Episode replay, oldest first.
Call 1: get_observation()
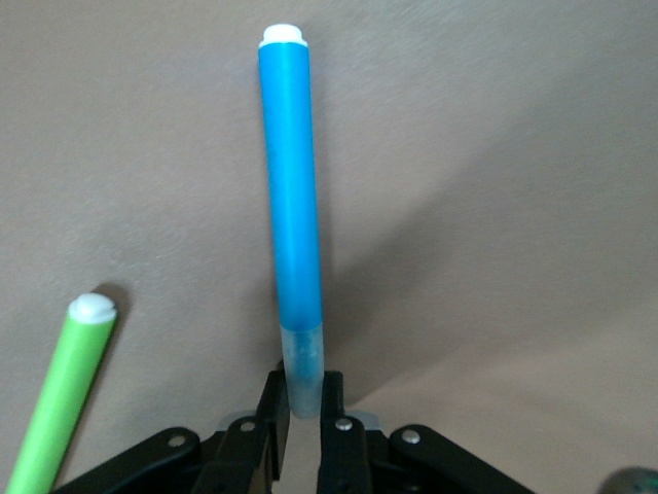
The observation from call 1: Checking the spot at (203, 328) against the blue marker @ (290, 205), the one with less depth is the blue marker @ (290, 205).
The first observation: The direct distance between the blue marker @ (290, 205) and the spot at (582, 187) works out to 11 cm.
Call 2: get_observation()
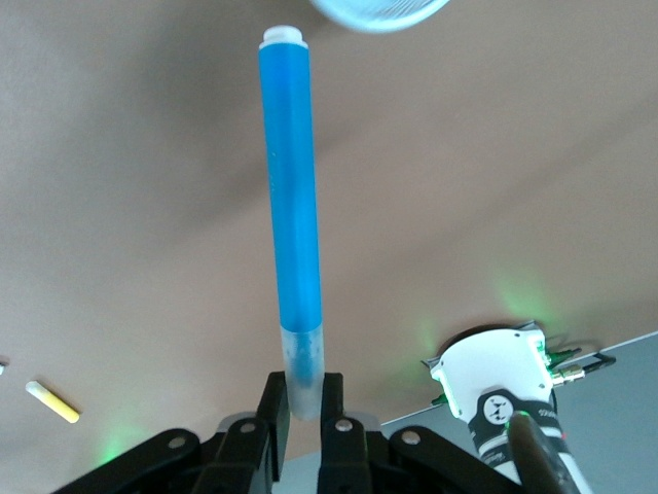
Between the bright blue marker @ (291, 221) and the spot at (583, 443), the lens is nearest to the bright blue marker @ (291, 221).
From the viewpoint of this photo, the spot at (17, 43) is 27 cm away.
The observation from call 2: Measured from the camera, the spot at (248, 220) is 41 cm away.
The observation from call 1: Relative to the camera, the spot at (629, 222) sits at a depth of 15 cm.
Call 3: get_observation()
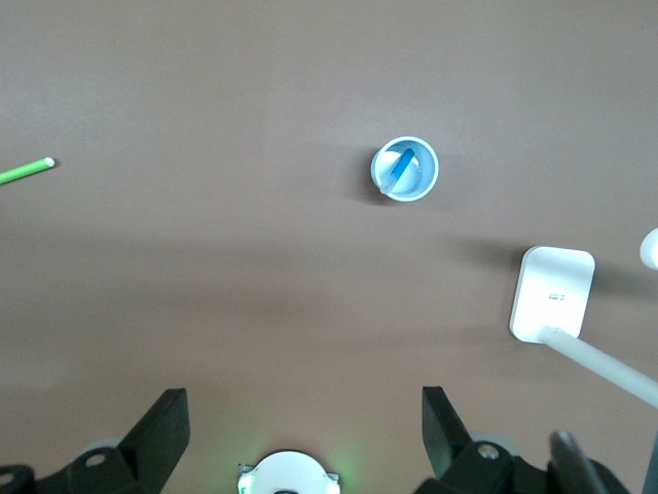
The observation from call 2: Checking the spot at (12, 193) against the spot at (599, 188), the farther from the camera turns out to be the spot at (599, 188).
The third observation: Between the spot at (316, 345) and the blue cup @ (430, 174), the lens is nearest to the blue cup @ (430, 174).
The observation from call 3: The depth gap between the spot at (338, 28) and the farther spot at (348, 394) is 10 cm.
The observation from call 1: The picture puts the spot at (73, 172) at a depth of 14 cm.
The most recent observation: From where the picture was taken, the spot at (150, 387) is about 72 cm away.
